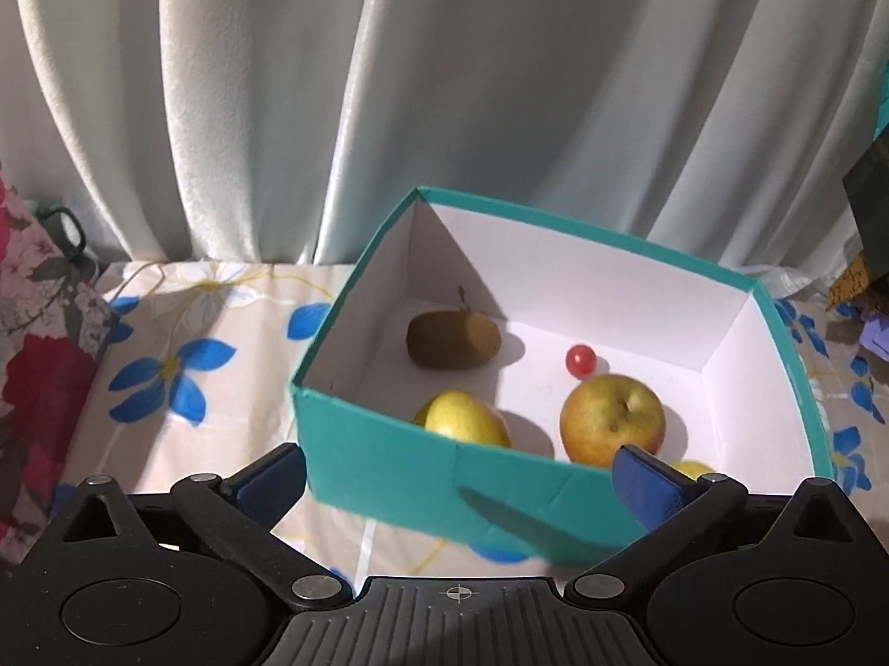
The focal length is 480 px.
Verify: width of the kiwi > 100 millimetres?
no
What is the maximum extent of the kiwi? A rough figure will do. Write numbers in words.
seventy-one millimetres
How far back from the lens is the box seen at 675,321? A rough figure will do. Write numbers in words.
three hundred seventy-one millimetres
